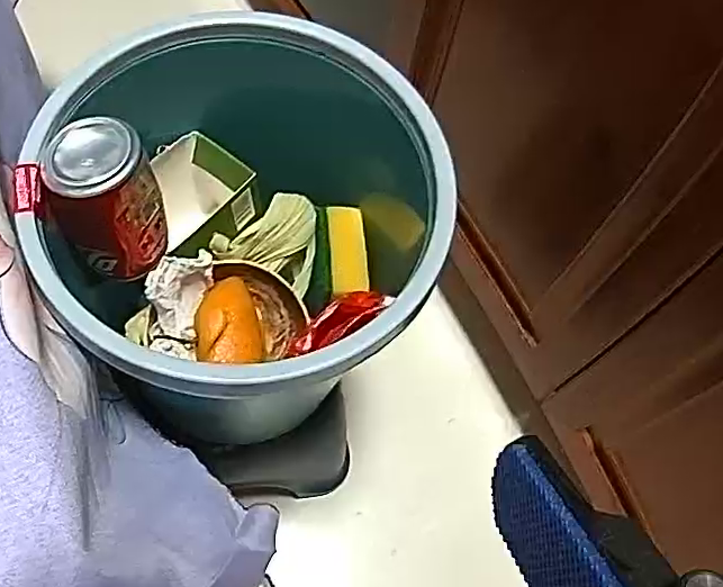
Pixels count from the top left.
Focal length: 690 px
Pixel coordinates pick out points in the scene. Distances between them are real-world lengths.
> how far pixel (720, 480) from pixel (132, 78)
A straight line from pixel (720, 480) to pixel (132, 78) would be 506 mm long.
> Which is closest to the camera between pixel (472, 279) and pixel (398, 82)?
Measured from the camera, the closer of pixel (472, 279) and pixel (398, 82) is pixel (398, 82).
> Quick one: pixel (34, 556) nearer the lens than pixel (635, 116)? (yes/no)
Yes
